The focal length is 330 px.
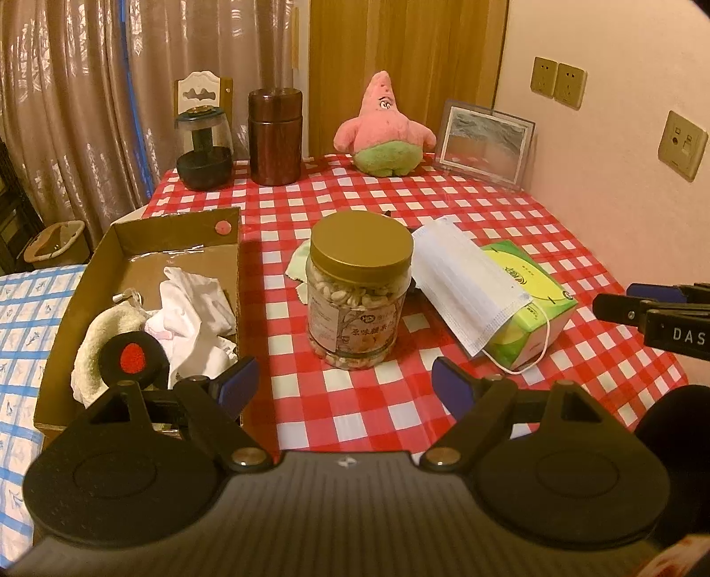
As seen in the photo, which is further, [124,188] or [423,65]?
[124,188]

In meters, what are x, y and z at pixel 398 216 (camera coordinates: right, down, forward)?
(0.093, -0.118, 0.587)

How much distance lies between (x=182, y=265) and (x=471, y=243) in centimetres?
40.4

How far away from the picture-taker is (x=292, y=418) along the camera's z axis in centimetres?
30.0

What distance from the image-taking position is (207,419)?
6.9cm

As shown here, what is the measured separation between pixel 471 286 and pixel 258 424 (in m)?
0.263

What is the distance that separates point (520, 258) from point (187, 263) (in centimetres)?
46.2

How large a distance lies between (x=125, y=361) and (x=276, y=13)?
5.197ft

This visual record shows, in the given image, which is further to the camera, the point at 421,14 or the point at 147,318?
the point at 421,14

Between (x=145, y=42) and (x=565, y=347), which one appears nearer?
(x=565, y=347)

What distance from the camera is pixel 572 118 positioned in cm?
52.0

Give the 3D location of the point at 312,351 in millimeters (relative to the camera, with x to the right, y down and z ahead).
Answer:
(-39, 78, 363)

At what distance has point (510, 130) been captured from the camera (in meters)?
0.645

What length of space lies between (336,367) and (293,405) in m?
0.065

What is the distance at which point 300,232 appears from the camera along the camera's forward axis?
54.2 cm

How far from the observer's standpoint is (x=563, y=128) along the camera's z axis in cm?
55.5

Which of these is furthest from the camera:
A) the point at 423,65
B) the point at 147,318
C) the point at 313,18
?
the point at 423,65

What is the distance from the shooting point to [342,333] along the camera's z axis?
31.3 cm

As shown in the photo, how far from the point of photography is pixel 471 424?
68 mm

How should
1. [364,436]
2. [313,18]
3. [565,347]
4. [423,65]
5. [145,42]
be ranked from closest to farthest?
[364,436] → [565,347] → [313,18] → [423,65] → [145,42]

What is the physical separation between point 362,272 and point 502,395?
194mm

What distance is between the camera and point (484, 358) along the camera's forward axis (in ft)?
1.169

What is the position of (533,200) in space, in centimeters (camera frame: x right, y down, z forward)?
(44.1, -19.1, 67.9)
